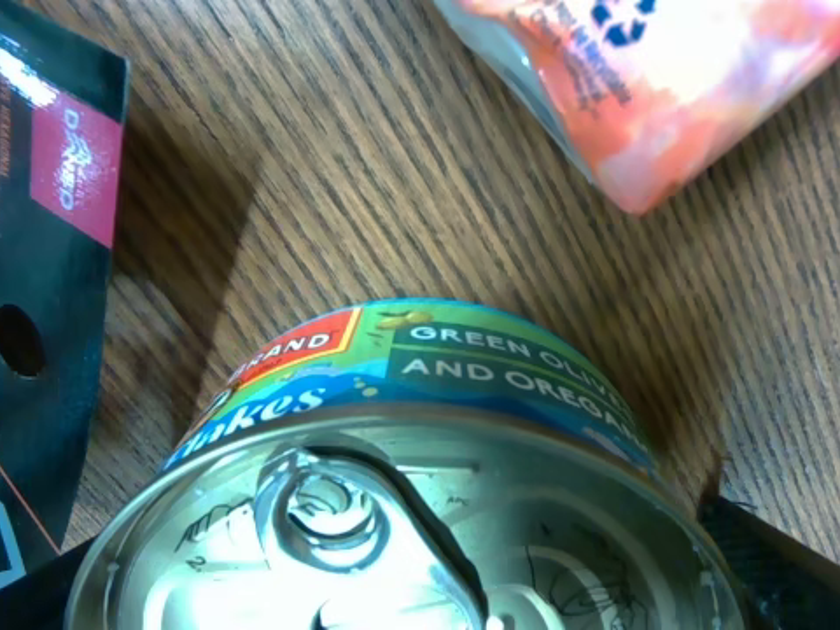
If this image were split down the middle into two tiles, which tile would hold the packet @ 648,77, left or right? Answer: right
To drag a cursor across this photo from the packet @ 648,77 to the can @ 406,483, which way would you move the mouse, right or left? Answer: left
